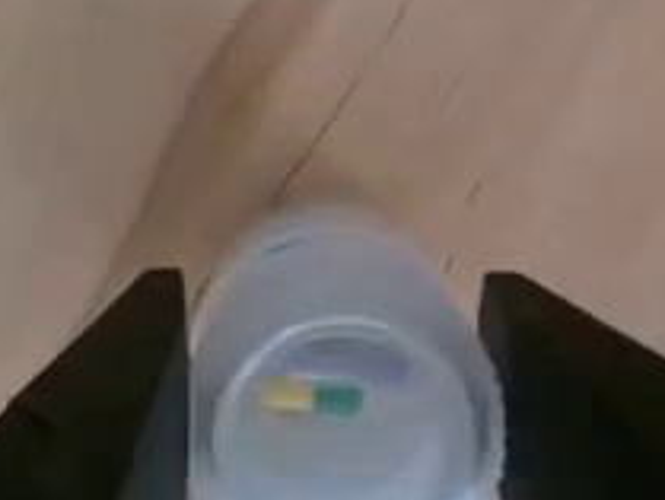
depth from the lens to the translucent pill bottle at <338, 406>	10 centimetres.
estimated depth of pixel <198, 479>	10 centimetres.
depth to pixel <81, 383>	8 centimetres.
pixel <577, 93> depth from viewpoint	16 centimetres.
